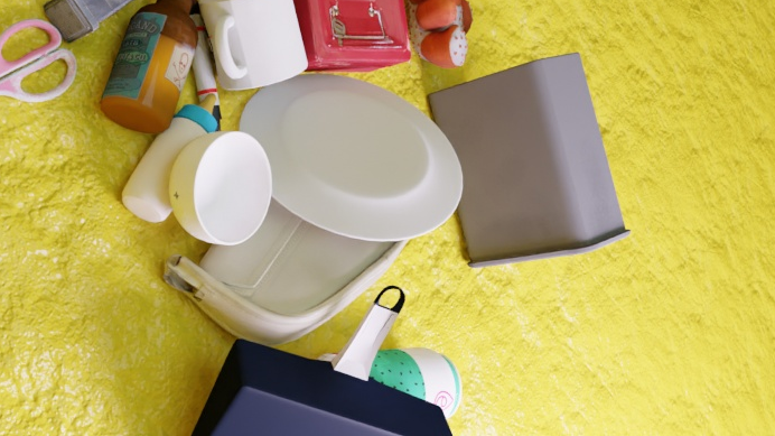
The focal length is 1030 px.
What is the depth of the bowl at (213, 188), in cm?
95.4
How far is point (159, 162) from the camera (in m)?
0.965
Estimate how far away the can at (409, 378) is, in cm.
108.4
